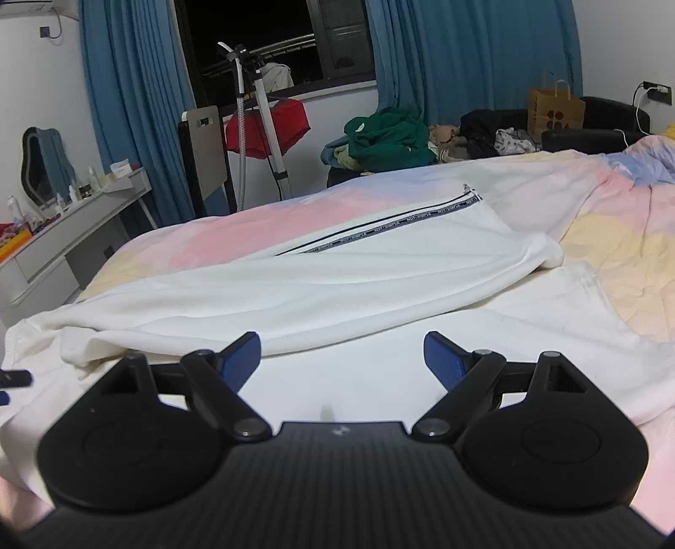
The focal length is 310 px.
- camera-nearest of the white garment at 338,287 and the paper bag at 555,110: The white garment.
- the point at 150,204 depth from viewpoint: 1.84 meters.
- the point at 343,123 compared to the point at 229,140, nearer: The point at 229,140.
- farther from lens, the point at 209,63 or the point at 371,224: The point at 209,63.
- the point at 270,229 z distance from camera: 0.60 meters.
